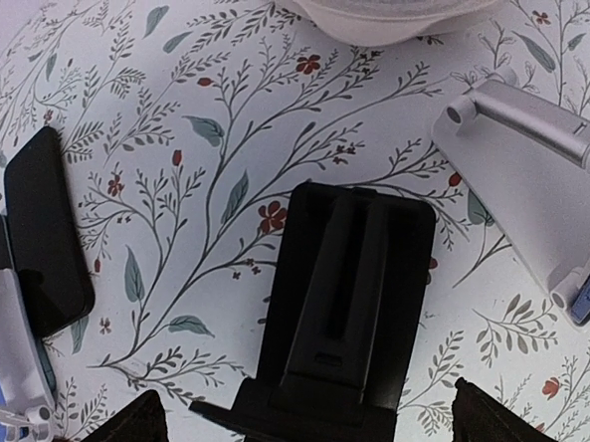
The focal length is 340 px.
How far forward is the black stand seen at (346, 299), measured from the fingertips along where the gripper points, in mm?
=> About 34mm.
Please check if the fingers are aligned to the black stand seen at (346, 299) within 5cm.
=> yes
